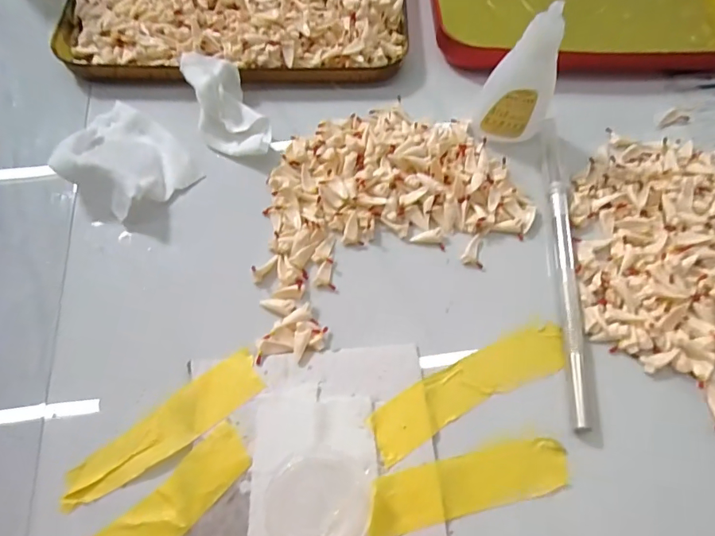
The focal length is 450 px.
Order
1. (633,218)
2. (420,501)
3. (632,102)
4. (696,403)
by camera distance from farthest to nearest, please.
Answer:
(632,102), (633,218), (696,403), (420,501)

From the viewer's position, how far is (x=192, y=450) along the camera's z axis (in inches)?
6.78

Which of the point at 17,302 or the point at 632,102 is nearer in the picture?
the point at 17,302

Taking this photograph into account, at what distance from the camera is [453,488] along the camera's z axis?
0.17 meters

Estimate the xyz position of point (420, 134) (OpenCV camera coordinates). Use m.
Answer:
(0.033, -0.071, 0.242)

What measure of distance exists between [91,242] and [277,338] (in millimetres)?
105

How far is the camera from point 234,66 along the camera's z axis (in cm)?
24.4

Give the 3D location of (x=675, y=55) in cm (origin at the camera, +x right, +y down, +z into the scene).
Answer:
(19.5, -13.0, 28.6)

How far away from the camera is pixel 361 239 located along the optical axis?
0.22 metres

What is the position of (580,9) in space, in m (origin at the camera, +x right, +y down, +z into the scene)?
(0.144, -0.167, 0.298)

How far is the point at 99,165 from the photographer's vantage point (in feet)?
0.68

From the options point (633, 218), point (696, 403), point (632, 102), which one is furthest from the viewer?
point (632, 102)

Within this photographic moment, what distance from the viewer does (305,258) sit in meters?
0.21

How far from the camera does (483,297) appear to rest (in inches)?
8.21

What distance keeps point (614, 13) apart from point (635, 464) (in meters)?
0.27

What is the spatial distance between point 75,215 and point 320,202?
122mm

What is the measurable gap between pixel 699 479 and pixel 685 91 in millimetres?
212

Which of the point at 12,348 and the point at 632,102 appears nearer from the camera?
the point at 12,348

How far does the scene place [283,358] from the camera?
0.630 feet

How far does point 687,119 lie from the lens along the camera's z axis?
25.7 cm

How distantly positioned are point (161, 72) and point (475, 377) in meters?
0.23

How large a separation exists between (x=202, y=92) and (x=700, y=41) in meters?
0.30
